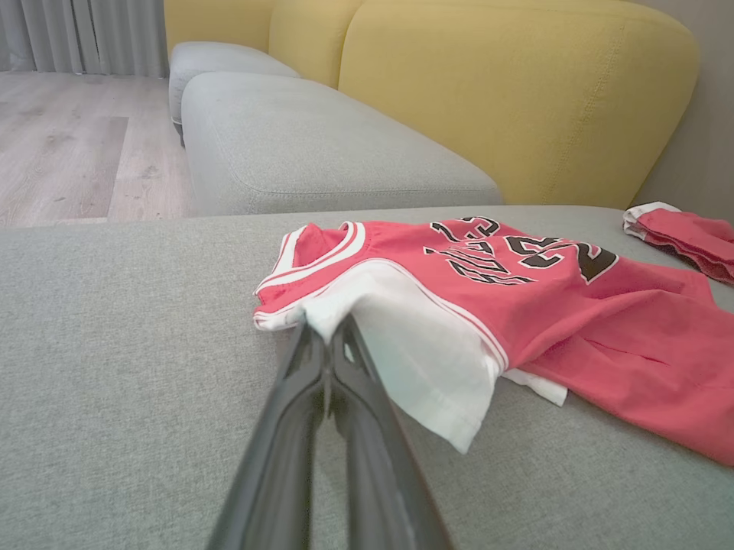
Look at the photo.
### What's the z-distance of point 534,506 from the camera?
190 mm.

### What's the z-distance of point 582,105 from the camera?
711 mm.

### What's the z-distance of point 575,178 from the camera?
773 mm.

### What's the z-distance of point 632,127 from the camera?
748 mm.

